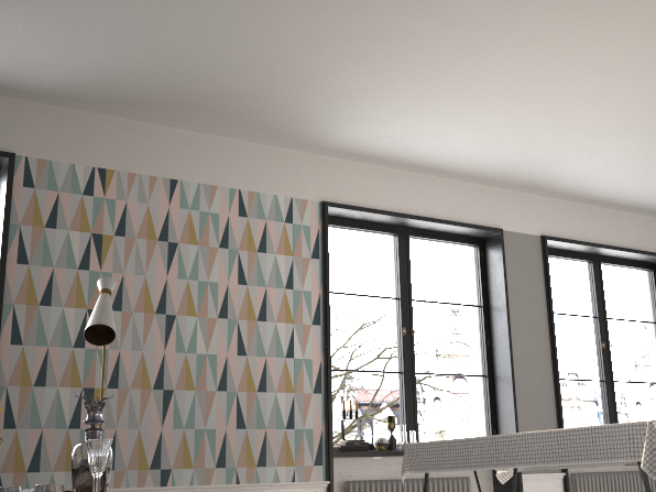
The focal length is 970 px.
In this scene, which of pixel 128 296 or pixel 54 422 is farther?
pixel 128 296

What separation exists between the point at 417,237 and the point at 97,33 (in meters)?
3.55

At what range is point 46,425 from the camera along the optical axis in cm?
601

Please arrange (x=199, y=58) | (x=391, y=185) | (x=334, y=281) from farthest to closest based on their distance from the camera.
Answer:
(x=334, y=281) > (x=391, y=185) > (x=199, y=58)

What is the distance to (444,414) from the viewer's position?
1833 inches

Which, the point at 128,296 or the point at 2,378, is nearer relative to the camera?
the point at 2,378

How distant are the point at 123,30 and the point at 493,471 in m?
4.78

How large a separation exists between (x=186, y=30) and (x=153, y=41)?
246 millimetres

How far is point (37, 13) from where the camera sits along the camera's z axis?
204 inches

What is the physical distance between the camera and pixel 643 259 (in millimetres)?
9479

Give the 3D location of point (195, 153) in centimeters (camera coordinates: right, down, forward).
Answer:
(-94, -66, 693)

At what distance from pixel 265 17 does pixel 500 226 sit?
3.78 metres

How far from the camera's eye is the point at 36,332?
609 cm

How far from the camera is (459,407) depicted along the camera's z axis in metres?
47.2

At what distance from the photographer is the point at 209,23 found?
17.5 ft

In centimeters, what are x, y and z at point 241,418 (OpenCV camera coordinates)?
(-58, 115, 670)

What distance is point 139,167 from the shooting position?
6.68 meters

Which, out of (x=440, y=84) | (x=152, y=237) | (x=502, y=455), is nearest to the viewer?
(x=502, y=455)

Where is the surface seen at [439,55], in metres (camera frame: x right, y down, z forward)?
(0.67, -1.14, 5.76)

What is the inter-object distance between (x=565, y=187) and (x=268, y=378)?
3300 mm

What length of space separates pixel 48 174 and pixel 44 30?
1.22 m

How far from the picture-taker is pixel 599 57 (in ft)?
19.1
